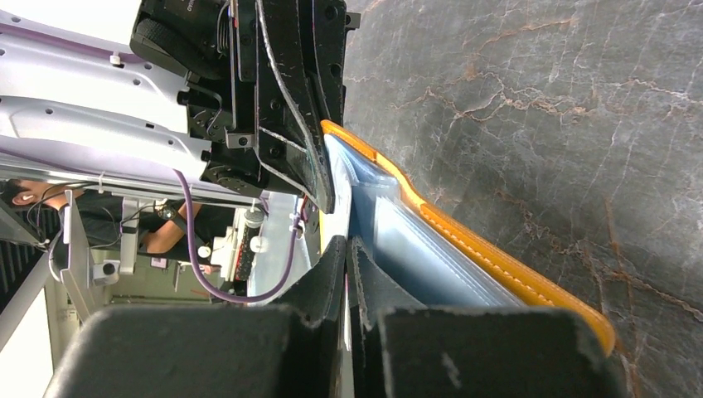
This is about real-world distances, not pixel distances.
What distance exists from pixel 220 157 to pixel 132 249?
57.4 cm

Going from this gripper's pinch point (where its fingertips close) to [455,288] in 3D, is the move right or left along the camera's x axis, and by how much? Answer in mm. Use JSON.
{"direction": "right", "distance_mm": 28}

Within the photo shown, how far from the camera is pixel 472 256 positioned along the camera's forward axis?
93mm

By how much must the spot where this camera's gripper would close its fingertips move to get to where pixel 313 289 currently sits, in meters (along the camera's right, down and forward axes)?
(-0.008, 0.005, -0.063)

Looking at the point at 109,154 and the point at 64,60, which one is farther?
the point at 109,154

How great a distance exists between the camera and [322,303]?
78 mm

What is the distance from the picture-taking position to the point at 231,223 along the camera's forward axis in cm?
151.8

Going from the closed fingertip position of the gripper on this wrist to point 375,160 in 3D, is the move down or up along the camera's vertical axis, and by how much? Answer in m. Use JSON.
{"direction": "up", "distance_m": 0.033}

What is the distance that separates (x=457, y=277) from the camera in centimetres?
9.2

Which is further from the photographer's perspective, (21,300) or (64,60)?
(21,300)

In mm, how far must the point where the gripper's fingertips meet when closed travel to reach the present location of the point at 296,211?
441

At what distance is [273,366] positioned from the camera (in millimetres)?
31

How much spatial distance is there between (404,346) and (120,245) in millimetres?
964

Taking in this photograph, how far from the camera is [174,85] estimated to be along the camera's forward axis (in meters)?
0.308

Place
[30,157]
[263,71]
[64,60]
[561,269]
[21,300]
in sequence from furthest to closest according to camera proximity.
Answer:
1. [21,300]
2. [30,157]
3. [64,60]
4. [263,71]
5. [561,269]

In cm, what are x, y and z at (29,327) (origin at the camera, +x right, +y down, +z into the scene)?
(-325.9, 129.7, 361.1)

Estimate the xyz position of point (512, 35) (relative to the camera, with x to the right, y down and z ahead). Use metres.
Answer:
(0.088, -0.089, 0.191)

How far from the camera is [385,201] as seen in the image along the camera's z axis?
123 millimetres

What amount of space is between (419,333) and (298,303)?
0.167 ft

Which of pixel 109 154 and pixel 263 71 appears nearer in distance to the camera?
pixel 263 71

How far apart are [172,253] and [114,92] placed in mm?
1370

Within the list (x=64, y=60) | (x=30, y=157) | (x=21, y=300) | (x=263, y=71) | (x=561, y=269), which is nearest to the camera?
(x=561, y=269)

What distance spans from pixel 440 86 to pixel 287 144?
115mm

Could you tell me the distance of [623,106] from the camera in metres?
0.133

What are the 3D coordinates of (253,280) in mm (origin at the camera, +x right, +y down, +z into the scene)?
(-249, 207, 924)

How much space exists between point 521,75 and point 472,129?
0.040 meters

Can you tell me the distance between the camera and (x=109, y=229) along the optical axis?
31.36 inches
